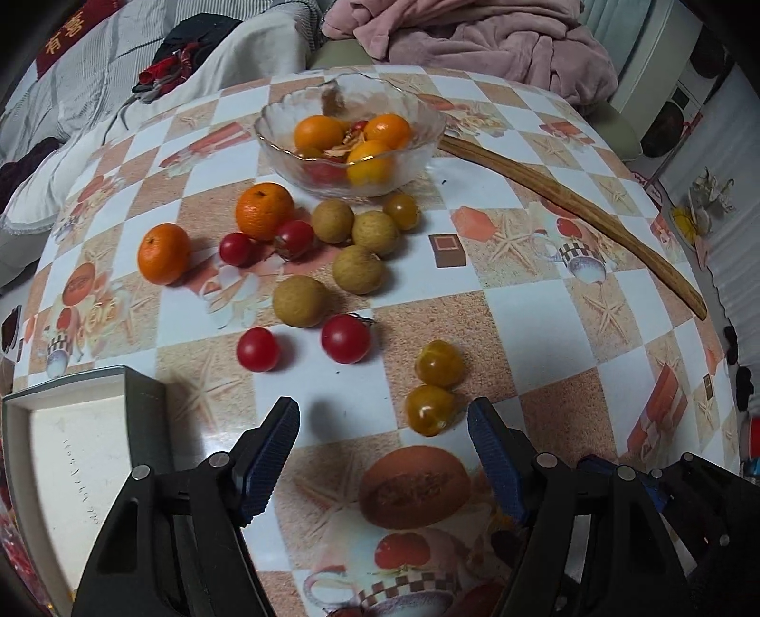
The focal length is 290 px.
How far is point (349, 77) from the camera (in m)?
0.174
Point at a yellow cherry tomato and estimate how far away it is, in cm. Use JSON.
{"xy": [431, 407], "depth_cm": 11.9}
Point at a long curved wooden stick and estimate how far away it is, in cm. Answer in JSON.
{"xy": [547, 187], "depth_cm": 19.7}
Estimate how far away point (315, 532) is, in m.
0.109
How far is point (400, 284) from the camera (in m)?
0.161
